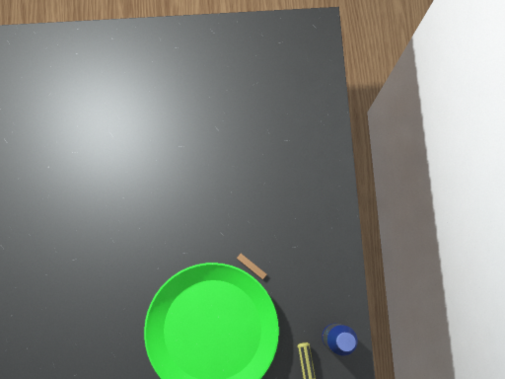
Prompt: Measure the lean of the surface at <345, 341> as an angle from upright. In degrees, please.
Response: 90

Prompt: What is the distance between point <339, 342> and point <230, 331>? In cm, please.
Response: 22.7

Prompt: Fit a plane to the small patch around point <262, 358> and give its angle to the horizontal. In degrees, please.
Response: 44

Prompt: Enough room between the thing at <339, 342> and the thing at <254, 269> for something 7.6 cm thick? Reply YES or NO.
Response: YES

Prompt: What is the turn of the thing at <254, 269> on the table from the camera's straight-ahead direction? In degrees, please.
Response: 50

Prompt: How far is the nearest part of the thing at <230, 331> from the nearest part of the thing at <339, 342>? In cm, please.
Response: 8.4

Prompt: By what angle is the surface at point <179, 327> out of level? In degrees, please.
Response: 0

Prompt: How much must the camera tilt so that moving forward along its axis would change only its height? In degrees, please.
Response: 12

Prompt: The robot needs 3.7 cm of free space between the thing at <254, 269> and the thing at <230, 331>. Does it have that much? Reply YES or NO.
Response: NO

